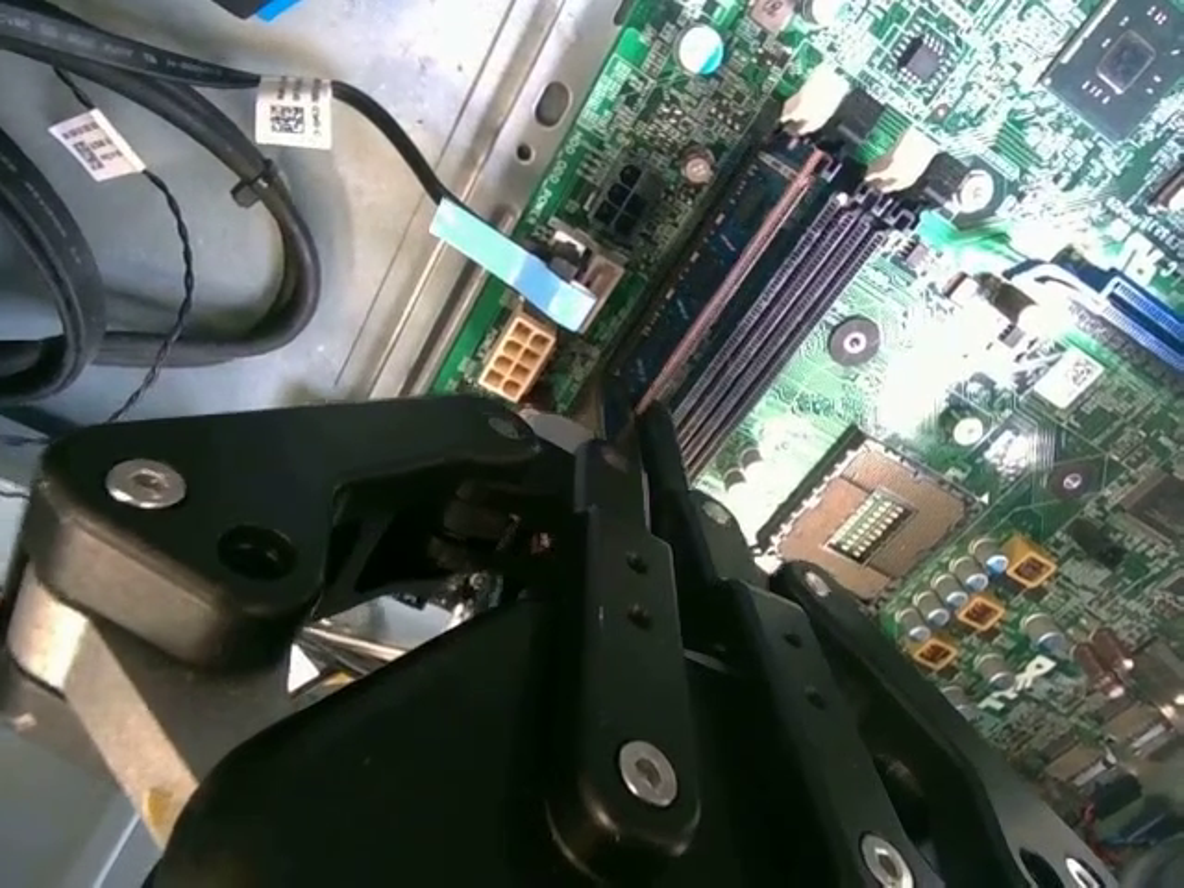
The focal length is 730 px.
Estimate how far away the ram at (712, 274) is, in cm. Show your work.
Physical size ≈ 5.9 cm
Edge pixels: (622, 380), (819, 150)
Size in pixels = √((819 − 622)² + (380 − 150)²) = 303 px
Depth = focal length × physical size ÷ size in pixels = 730 × 5.9 ÷ 303 = 14.2 cm
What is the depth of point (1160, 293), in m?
0.165
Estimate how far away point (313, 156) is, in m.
0.163
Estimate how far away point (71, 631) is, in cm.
6.7
